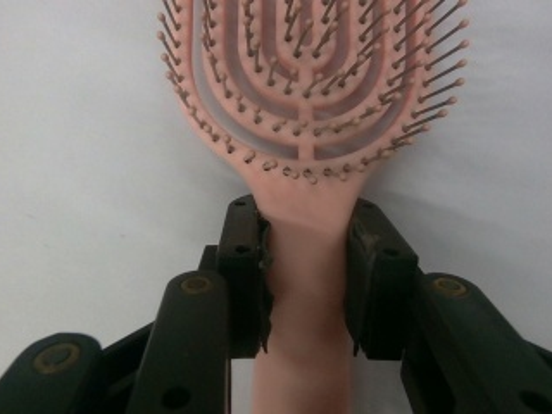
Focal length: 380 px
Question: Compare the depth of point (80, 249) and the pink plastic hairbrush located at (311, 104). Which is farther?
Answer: point (80, 249)

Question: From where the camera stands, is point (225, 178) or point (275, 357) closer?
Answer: point (275, 357)

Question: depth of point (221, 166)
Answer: 11.6 cm

